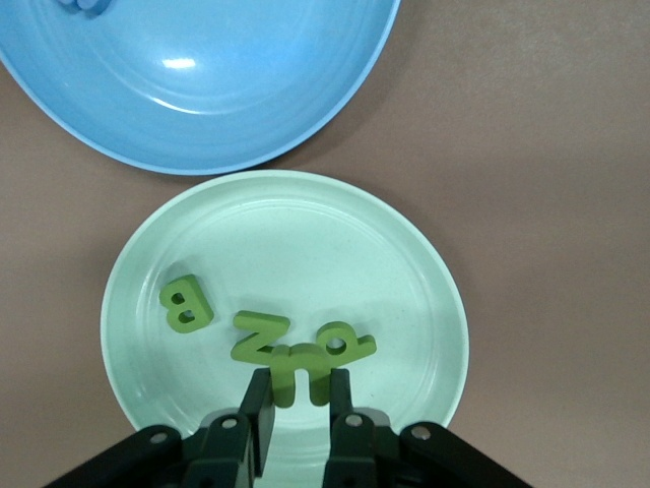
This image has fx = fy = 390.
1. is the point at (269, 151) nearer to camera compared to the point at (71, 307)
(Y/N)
Y
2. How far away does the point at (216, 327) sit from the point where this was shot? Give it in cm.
about 23.6 centimetres
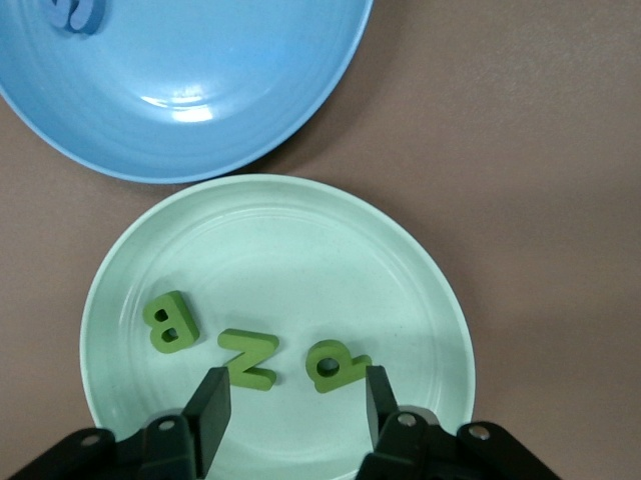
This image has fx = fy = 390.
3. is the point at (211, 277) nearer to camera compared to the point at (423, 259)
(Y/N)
N
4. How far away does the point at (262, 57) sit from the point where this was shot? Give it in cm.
about 19.1 centimetres
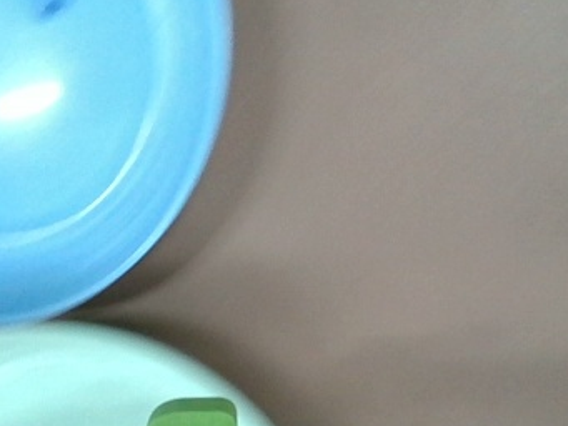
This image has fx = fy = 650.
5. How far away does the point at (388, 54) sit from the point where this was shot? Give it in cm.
about 23.3 centimetres
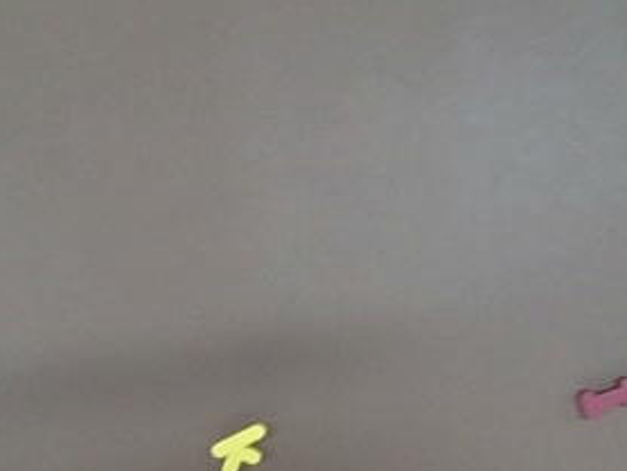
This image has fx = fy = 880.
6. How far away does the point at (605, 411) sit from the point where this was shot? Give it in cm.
about 47.9 centimetres
